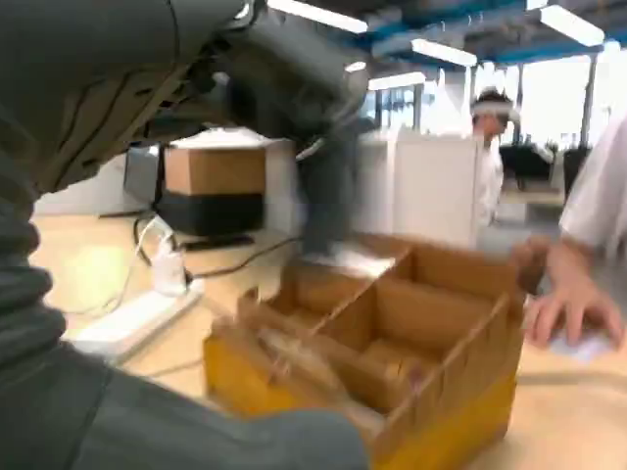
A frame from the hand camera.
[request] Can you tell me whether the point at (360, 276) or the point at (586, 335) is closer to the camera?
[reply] point at (360, 276)
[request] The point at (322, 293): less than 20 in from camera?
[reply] Yes
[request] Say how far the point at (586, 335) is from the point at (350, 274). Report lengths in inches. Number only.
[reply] 12.5
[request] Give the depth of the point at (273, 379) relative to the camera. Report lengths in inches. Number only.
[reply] 10.5
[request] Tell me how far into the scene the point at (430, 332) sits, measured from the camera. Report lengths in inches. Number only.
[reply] 11.3
